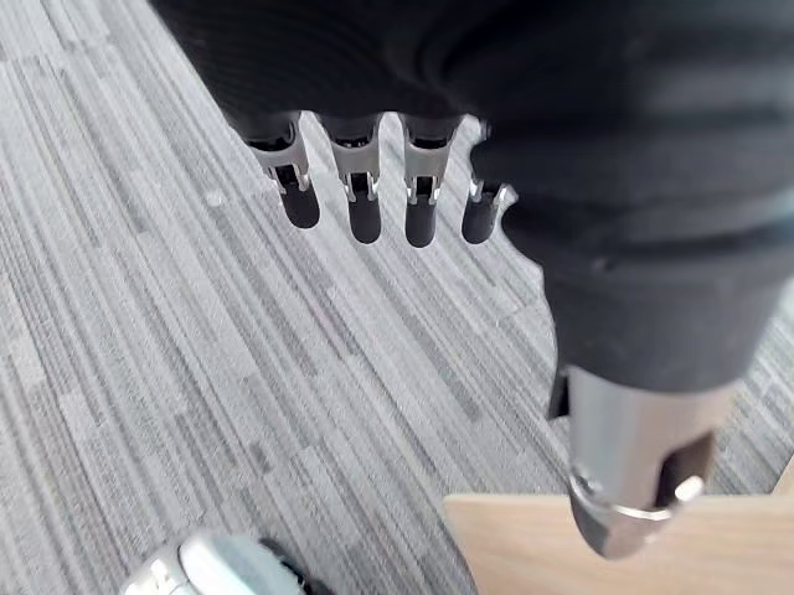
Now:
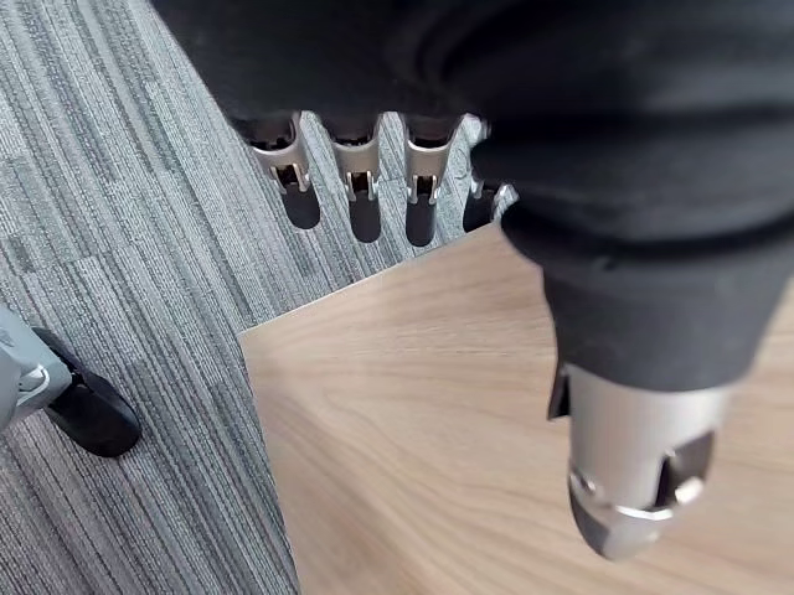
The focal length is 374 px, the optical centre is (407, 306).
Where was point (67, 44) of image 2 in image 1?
[268, 275]
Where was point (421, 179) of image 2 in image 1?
on the gripper
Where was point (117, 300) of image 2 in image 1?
[332, 483]
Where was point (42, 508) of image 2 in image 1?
out of view
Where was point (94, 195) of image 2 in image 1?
[304, 391]
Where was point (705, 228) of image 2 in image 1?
on the gripper
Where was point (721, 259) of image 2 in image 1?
on the gripper
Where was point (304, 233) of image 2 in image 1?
[465, 380]
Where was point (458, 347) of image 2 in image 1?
out of view
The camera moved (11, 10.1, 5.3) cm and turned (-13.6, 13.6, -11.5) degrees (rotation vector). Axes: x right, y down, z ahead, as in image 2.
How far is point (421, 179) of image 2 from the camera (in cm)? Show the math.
Match in image 1: it moves with the camera, so can't triangulate
Estimated depth ≈ 14.2 cm
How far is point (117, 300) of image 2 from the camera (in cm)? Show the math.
Match in image 1: (332, 483)
Lens distortion: small
With the camera's turn undone = (332, 483) rotated by (13.6, -13.6, 11.5) degrees = (217, 367)
Parallax in x = 217 - 117 = 100 px
Pixels from centre = 217 - 407 = -190 px
Depth = (focal length × move right - pixels from centre × move ahead) / parallax = (374 × 11 - (-190) × 5.3) / 100 = (4114 - (-1007)) / 100 = 5121 / 100 = 51.2 cm
